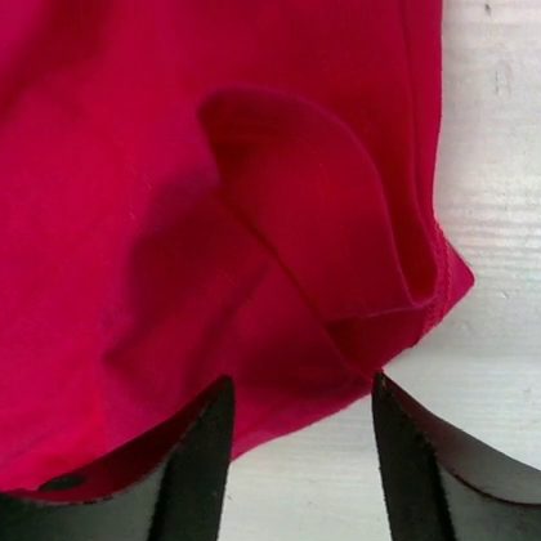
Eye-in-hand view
Side offset from my fingertips to the red fabric at <151, 197>? Answer in cm. Use a full sentence.
The TCP must translate sideways to align with the red fabric at <151, 197>, by 4.4 centimetres left.

What's the range from the camera to the red fabric at <151, 197>? Answer in cm. Use a full sentence.
The red fabric at <151, 197> is at a depth of 14.6 centimetres.

